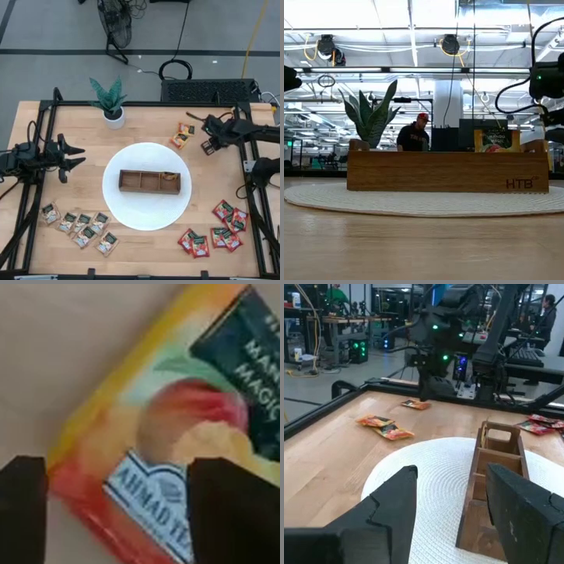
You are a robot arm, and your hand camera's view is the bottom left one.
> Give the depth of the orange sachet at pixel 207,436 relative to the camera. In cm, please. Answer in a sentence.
The camera sees the orange sachet at pixel 207,436 at a depth of 13.5 cm.
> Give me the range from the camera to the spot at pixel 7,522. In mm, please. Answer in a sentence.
The z-distance from the camera to the spot at pixel 7,522 is 73 mm.
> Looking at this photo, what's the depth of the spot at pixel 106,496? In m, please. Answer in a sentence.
The spot at pixel 106,496 has a depth from the camera of 0.130 m.
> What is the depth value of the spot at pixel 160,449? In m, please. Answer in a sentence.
The spot at pixel 160,449 is at a depth of 0.133 m.
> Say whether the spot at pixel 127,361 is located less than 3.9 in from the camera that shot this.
nope
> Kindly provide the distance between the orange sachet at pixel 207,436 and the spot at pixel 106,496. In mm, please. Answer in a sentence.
A string stretched from the orange sachet at pixel 207,436 to the spot at pixel 106,496 would measure 28 mm.
